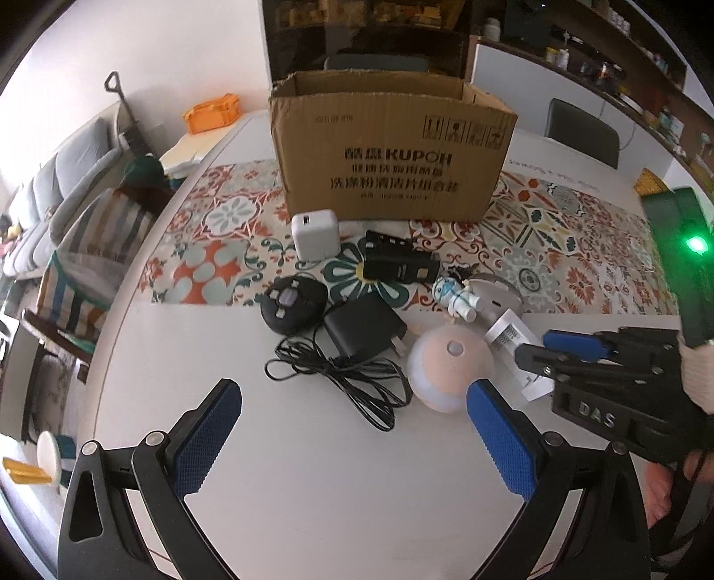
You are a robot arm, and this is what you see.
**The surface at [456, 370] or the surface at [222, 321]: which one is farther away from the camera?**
The surface at [222, 321] is deeper.

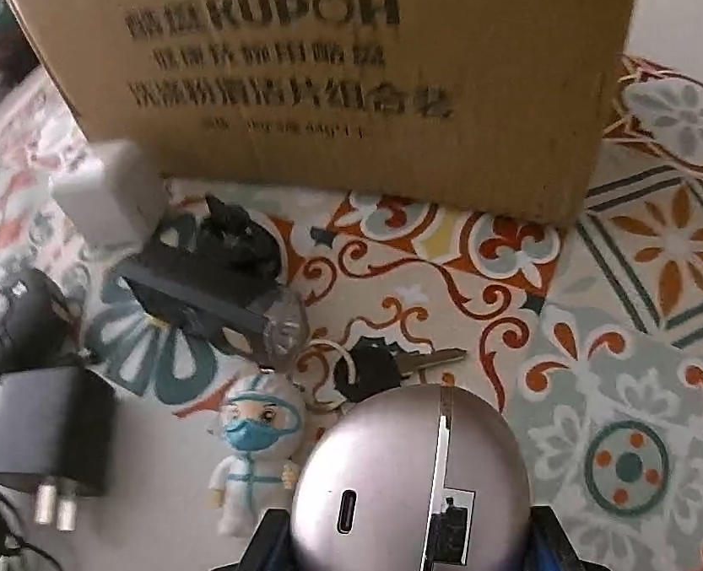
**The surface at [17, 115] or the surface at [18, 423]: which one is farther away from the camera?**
The surface at [17, 115] is deeper.

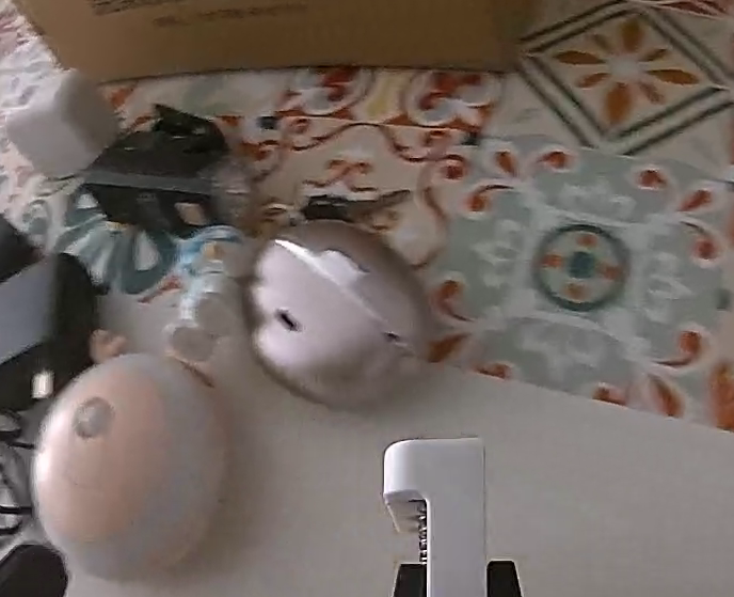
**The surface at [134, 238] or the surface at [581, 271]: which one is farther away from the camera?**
The surface at [134, 238] is deeper.

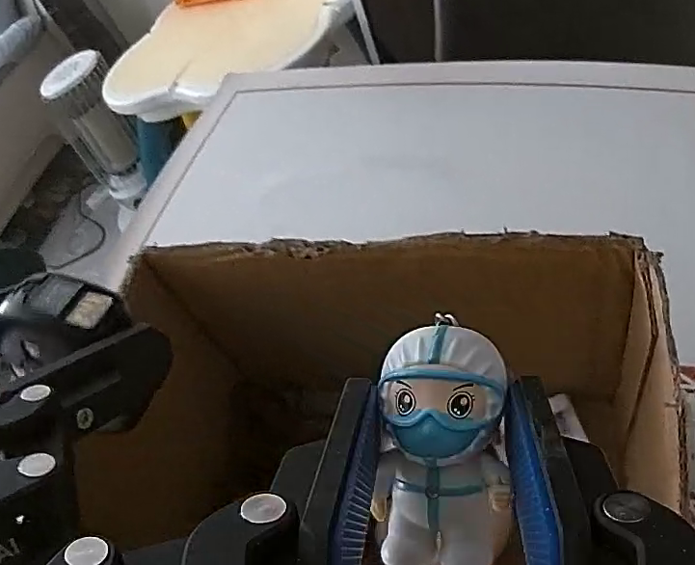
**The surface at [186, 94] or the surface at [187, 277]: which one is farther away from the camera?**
The surface at [186, 94] is deeper.

